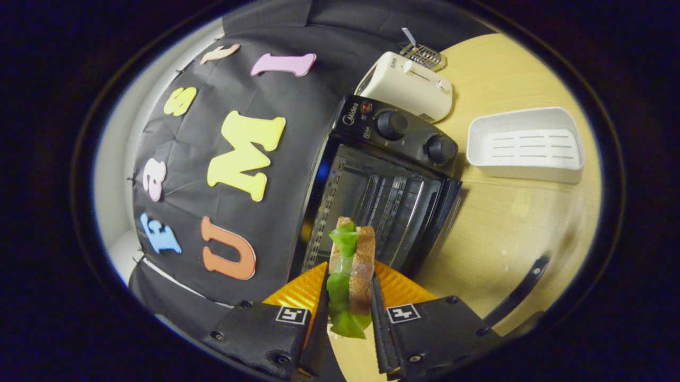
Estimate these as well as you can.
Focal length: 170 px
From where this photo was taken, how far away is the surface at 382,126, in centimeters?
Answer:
16.3 centimeters from the camera.
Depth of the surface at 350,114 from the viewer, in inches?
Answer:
Looks like 6.2 inches.
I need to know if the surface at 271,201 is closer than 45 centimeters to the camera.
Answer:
No
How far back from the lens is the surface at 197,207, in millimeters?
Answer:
561 millimeters.
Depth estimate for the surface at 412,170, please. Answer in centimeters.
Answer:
20.2 centimeters.
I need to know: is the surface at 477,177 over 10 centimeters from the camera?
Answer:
Yes
